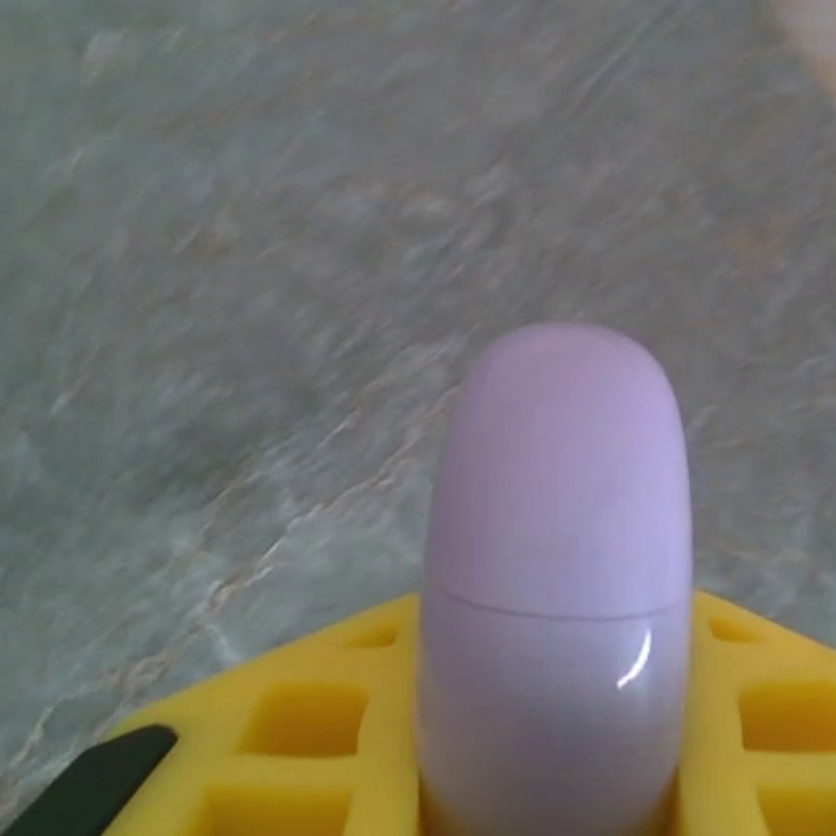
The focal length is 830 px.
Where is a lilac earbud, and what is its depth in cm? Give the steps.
Pixel: (558, 543)
Endpoints: (427, 576), (690, 588)
Size in the image = √((690 − 427)² + (588 − 576)²) = 263 px
Physical size ≈ 1.9 cm
Depth = focal length × physical size ÷ size in the image = 830 × 1.9 ÷ 263 = 6.0 cm
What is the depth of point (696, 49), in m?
0.480
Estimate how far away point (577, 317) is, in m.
0.316
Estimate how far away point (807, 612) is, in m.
0.318
